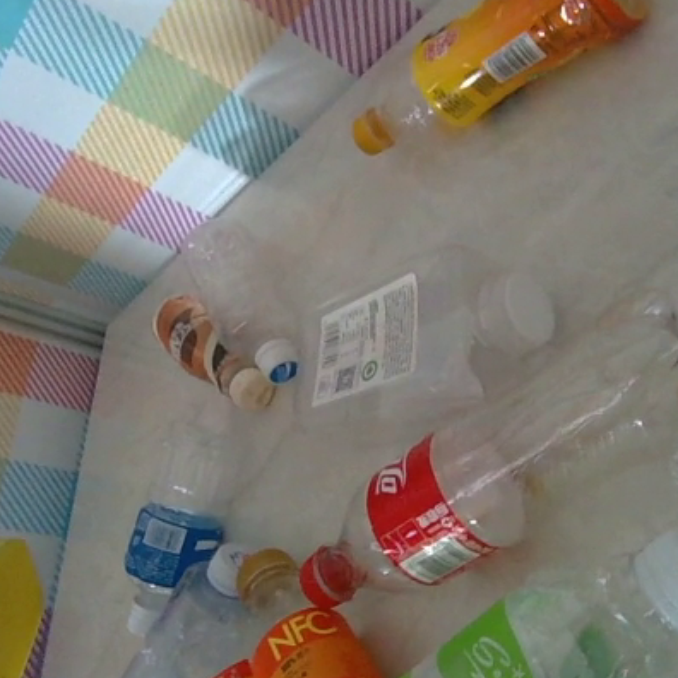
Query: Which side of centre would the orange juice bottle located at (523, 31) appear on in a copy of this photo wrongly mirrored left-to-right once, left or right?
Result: left
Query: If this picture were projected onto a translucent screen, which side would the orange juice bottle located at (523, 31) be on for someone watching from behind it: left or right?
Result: left
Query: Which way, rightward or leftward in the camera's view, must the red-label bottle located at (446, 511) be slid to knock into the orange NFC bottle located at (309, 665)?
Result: leftward
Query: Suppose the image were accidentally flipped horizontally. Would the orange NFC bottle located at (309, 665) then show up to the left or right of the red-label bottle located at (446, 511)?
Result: right
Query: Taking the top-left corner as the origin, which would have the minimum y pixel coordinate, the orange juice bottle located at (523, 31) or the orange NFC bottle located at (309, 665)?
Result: the orange juice bottle
